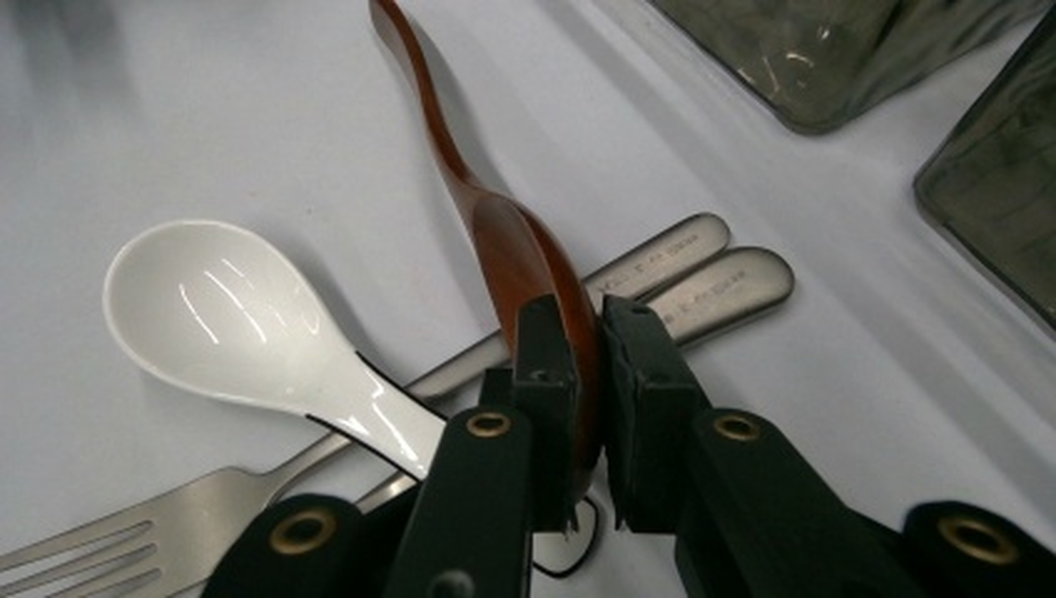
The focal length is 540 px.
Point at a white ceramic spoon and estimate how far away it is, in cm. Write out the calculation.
Position in the image: (222, 325)
Endpoints: (255, 405), (303, 280)
Size in pixels = sqrt((303 - 255)^2 + (405 - 280)^2) = 134 px
Physical size ≈ 3.3 cm
Distance = focal length * physical size / size in pixels = 540 * 3.3 / 134 = 13.3 cm
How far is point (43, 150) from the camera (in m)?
0.20
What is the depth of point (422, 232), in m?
0.16
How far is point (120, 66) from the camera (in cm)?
21.4
